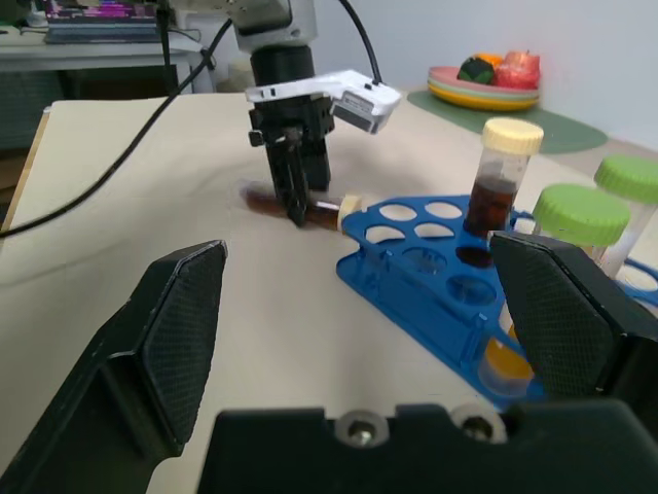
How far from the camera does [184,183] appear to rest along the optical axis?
0.394m

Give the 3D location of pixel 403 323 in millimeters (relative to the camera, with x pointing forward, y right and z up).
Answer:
(248, 47, -47)

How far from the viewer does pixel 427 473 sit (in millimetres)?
41

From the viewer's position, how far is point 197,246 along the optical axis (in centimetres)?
9.2

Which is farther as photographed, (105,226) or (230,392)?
(105,226)

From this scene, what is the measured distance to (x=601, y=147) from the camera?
567mm

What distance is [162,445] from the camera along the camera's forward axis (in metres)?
0.068

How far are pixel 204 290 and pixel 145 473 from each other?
0.035 meters

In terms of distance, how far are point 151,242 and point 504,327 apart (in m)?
0.252

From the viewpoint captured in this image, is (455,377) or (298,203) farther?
(298,203)

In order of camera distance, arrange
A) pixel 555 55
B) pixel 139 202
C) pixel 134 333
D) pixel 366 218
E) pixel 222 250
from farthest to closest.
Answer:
1. pixel 555 55
2. pixel 139 202
3. pixel 366 218
4. pixel 222 250
5. pixel 134 333

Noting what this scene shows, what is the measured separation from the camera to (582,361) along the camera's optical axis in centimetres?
6.7

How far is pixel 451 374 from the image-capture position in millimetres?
231

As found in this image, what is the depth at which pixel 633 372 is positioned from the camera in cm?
6.1

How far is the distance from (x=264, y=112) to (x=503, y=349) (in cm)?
22.4

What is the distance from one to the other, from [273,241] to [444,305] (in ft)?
0.496

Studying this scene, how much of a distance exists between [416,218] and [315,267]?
0.264 feet

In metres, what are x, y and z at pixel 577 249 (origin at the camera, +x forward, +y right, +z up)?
(0.078, 0.048, -0.001)

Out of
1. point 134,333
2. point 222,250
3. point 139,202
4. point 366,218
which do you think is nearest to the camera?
point 134,333

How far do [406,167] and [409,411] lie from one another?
0.430m

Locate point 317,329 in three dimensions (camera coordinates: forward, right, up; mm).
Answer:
(252, -5, -51)

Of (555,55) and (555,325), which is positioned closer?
(555,325)

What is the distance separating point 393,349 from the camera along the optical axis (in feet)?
0.801
